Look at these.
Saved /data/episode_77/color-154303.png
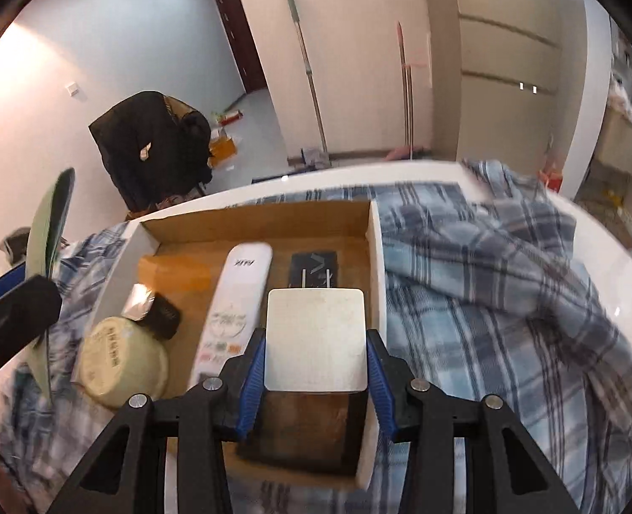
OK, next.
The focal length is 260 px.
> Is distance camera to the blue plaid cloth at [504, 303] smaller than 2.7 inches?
no
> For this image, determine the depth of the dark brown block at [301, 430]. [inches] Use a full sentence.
The dark brown block at [301, 430] is at a depth of 5.1 inches.
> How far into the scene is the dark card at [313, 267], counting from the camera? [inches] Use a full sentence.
The camera is separated from the dark card at [313, 267] by 7.3 inches.
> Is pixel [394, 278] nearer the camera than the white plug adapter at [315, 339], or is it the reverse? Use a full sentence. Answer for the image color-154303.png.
Weighing pixel [394, 278] against the white plug adapter at [315, 339] for camera distance, the nearer is the white plug adapter at [315, 339].
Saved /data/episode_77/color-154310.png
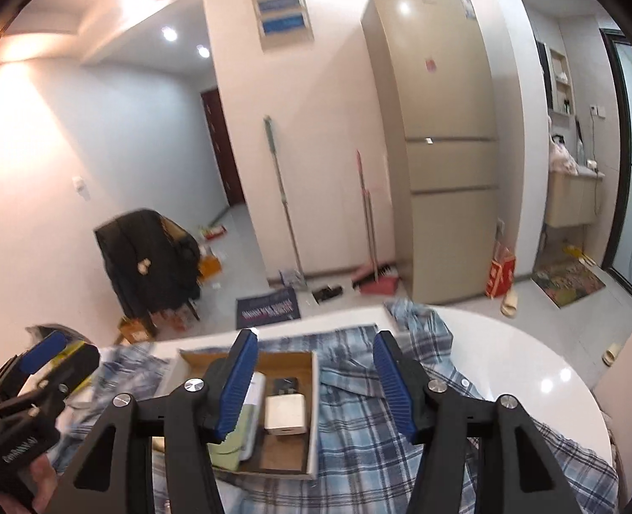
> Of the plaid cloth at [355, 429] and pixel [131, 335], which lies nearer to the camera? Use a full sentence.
The nearer to the camera, of the plaid cloth at [355, 429] and pixel [131, 335], is the plaid cloth at [355, 429].
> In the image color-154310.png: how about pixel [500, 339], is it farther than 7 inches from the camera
yes
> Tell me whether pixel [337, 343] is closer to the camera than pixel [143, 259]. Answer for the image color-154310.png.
yes
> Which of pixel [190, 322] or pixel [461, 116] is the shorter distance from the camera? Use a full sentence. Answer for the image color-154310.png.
Between pixel [190, 322] and pixel [461, 116], the lens is nearest to pixel [461, 116].
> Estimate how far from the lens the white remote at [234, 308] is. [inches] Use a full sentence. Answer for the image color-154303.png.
Seen from the camera, the white remote at [234, 308] lies at a depth of 7.0 inches.
